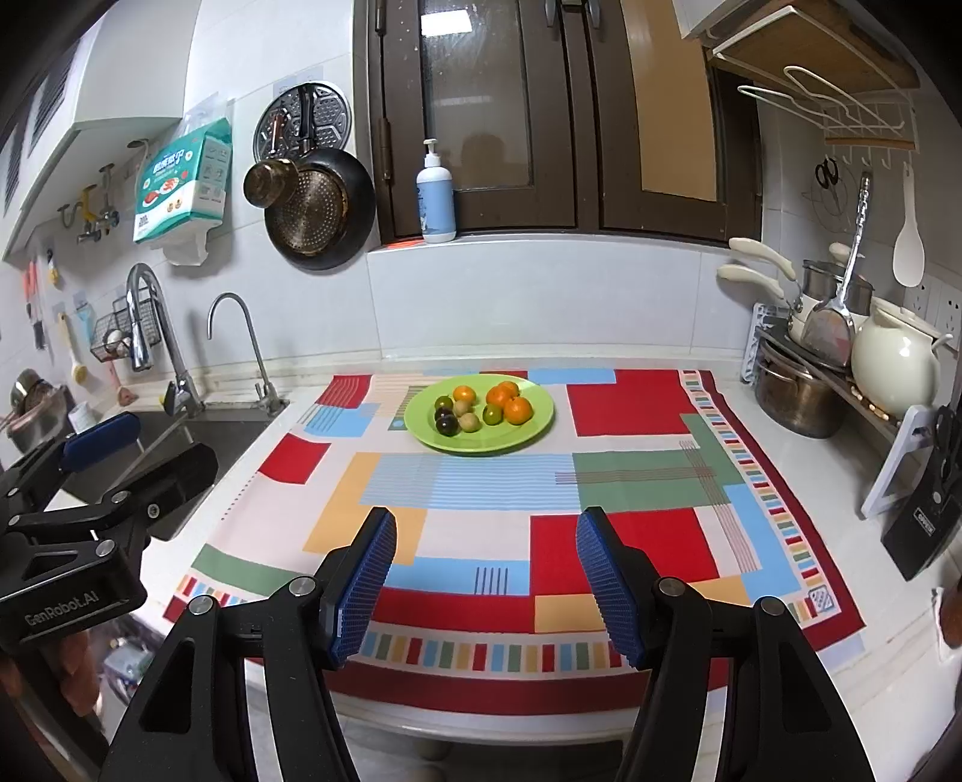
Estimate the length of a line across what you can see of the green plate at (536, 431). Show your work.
Actual size ~ 21.8 cm
Edges: (404, 414), (555, 414)
Size in the image = 555 - 404 = 151 px
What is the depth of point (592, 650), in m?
0.241
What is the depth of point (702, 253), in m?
0.520
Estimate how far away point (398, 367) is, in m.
0.674
